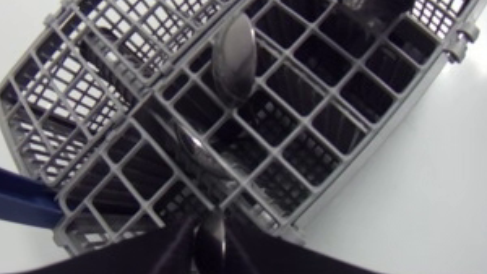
If the photo were rotated a quarter turn counterclockwise, would the basket located at (353, 112) end up nearer the top or bottom?
top

In an unaltered print of this photo, which half, left or right, should you tell a friend to check for the part of the basket located at (353, 112)?
right

